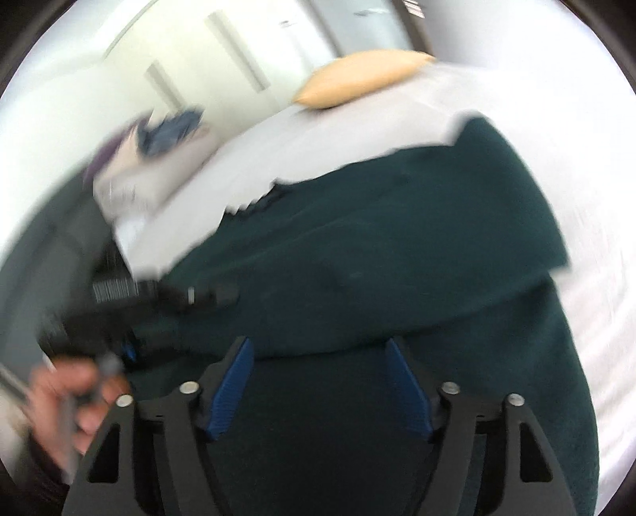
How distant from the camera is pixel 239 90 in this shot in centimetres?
157.2

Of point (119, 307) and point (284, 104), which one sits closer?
point (119, 307)

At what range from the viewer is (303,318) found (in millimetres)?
164

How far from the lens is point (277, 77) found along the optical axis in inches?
61.30

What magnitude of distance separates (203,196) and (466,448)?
733 millimetres

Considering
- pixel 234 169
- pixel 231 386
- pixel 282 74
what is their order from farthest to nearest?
pixel 282 74
pixel 234 169
pixel 231 386

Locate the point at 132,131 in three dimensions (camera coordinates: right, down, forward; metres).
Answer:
(-0.868, -0.659, 0.733)

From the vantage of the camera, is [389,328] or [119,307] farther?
[389,328]

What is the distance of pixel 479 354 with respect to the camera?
0.11m

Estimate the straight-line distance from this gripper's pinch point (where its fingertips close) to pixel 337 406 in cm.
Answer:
4.1

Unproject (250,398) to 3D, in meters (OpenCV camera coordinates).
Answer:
(-0.047, 0.086, 0.146)

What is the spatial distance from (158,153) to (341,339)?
123.6 cm

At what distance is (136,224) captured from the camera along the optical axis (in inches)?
36.47

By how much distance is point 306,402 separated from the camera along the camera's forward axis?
13.2 centimetres

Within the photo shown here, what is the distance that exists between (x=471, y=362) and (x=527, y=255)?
78 millimetres

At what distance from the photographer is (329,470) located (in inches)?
3.94

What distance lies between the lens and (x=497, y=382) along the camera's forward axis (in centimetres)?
9.4

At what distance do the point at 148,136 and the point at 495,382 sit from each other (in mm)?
1357

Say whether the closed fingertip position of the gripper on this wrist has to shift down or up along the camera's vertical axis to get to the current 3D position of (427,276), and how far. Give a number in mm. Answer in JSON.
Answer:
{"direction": "up", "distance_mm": 34}

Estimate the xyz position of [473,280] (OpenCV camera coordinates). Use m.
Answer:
(0.094, 0.004, 0.126)

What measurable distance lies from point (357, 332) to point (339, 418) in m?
0.05

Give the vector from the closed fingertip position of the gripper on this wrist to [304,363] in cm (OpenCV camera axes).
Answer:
(-1.0, 2.2, 2.0)

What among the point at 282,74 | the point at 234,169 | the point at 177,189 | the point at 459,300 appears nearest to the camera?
the point at 459,300

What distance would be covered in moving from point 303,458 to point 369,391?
0.06 meters

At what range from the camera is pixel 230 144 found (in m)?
1.03

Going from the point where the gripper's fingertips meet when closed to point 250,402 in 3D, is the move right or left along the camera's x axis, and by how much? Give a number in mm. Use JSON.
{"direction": "left", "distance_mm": 48}
